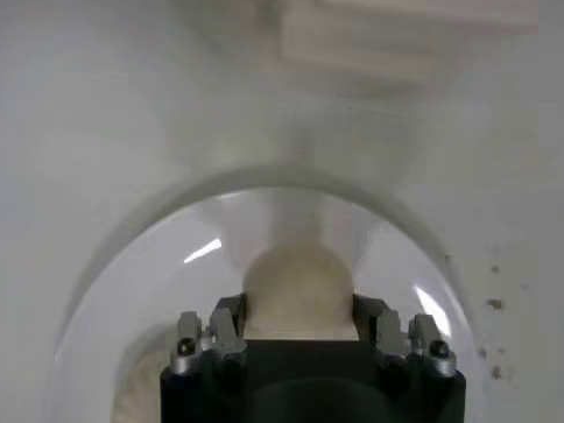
Operator: Report the depth value at the spot at [321, 35]. In mm, please. No need to be exact.
Robot: 332
Operator: Find the distance between the spot at [555, 154] and the camera. In mm, please. No need to be exact.
Robot: 351
Operator: At what distance from the camera does the spot at [531, 173] appear? In mm, please. No need to be exact.
Robot: 347
Operator: Depth reading at the spot at [282, 178]? In mm, please. No need to be exact.
Robot: 319
Operator: Less than 600 mm between the lens and the spot at [248, 154]? Write 1 for yes and 0 for no.
Robot: 1
